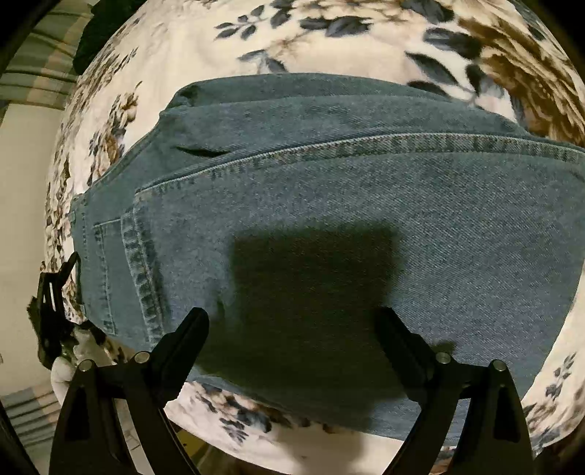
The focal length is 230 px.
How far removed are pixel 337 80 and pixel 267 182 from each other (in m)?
0.064

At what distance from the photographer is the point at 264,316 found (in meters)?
0.113

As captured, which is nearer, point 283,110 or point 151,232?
point 283,110

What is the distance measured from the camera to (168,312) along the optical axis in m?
0.144

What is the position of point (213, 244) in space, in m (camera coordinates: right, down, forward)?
(-0.042, -0.002, 0.116)

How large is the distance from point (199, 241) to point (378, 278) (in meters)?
0.095

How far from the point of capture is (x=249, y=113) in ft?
0.327

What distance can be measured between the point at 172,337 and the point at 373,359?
0.095m

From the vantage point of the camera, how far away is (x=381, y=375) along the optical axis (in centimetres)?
9.7

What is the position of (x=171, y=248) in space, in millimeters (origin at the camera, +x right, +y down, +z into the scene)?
(-77, 0, 130)

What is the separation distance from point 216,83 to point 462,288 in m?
0.177

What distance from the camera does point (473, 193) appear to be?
7.0 cm

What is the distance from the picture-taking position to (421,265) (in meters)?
0.084

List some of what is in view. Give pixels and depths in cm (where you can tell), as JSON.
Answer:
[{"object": "jeans", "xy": [347, 204], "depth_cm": 9.1}, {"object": "bedspread", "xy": [329, 40]}]

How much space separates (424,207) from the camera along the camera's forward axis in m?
0.080

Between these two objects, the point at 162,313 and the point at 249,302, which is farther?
the point at 162,313

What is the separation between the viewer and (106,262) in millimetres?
169

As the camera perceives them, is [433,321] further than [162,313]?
No
